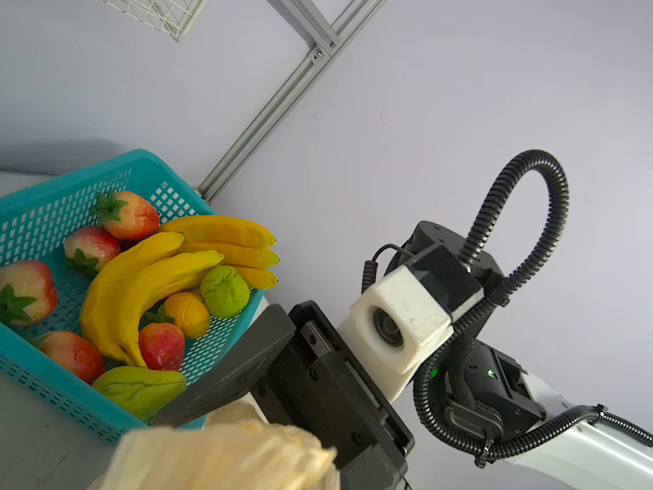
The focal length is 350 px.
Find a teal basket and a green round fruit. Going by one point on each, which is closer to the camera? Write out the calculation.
Teal basket: pixel (20, 226), depth ≈ 34.8 cm
Green round fruit: pixel (222, 288), depth ≈ 49.2 cm
Comparison: 34.8 < 49.2
Closer to the camera: teal basket
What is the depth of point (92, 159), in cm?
55.2
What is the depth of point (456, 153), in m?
0.624
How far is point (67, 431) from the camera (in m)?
0.358
